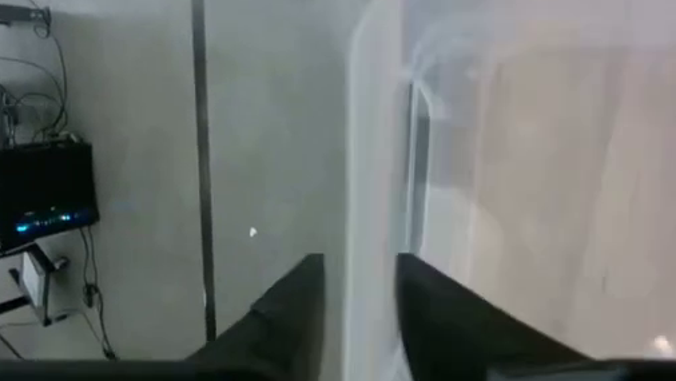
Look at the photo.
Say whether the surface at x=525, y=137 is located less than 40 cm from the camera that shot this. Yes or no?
Yes.

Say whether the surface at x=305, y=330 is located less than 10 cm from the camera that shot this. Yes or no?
Yes.

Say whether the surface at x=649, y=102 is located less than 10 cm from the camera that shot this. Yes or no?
No.

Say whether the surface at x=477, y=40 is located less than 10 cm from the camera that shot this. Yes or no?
No.

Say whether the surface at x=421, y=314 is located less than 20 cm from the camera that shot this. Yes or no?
Yes.

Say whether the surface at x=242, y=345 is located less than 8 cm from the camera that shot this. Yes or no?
Yes.

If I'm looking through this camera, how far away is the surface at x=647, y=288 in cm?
20.8 cm.

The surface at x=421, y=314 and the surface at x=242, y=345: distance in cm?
3.8 cm.

